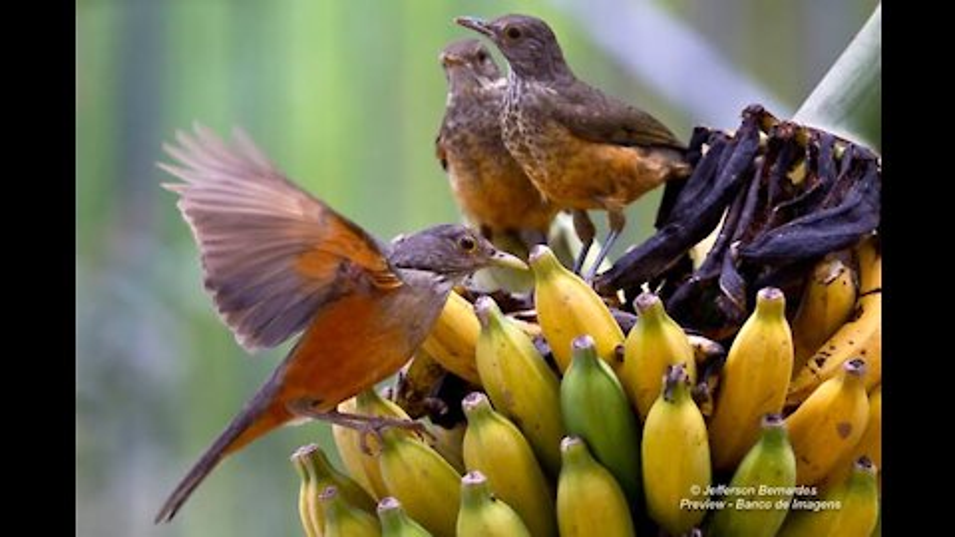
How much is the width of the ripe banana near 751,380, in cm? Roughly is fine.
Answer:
3 centimeters
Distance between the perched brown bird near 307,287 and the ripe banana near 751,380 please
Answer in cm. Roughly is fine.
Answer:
24 centimeters
